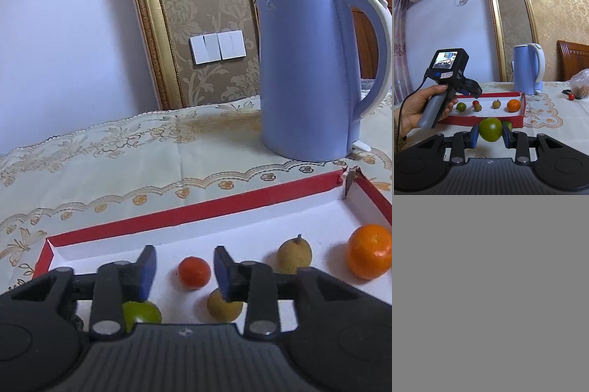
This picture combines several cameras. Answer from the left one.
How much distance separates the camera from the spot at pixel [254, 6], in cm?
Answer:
68.3 cm
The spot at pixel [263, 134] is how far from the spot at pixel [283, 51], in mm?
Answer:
135 mm
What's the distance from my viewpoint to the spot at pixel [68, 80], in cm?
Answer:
75.6 cm
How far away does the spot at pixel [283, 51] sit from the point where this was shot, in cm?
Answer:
27.0 cm
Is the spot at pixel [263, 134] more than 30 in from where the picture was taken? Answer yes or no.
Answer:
no
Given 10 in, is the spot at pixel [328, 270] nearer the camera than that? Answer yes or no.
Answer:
yes
